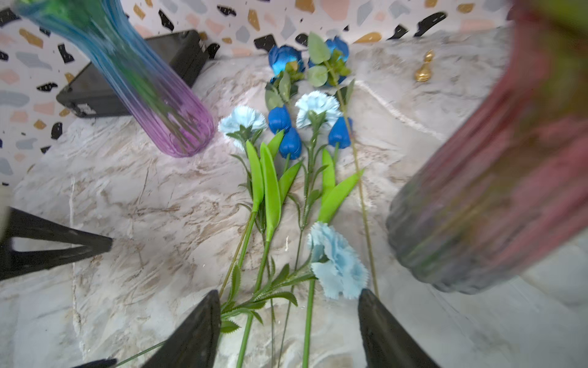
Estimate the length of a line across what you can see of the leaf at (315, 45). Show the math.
Actual size ≈ 4.9 cm
Opposite edges: (309, 33), (323, 61)
Apparent size = √((323 - 309)² + (61 - 33)²) = 31 px
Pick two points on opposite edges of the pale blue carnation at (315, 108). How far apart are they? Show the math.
Actual size ≈ 5.6 cm
Opposite edges: (299, 109), (339, 108)
Apparent size = √((339 - 299)² + (109 - 108)²) = 40 px
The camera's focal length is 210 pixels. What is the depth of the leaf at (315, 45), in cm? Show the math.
Distance = focal length × actual size / apparent size = 210 × 4.9 / 31 = 33.2 cm
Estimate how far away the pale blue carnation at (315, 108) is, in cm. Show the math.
Distance = focal length × actual size / apparent size = 210 × 5.6 / 40 = 29.4 cm
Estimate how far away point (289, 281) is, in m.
0.220
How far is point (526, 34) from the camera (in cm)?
7.7
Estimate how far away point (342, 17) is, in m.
0.428
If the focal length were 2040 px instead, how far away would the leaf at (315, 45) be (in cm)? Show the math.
Distance = focal length × actual size / apparent size = 2040 × 4.9 / 31 = 322.5 cm
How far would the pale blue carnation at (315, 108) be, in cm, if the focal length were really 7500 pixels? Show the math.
Distance = focal length × actual size / apparent size = 7500 × 5.6 / 40 = 1050.0 cm
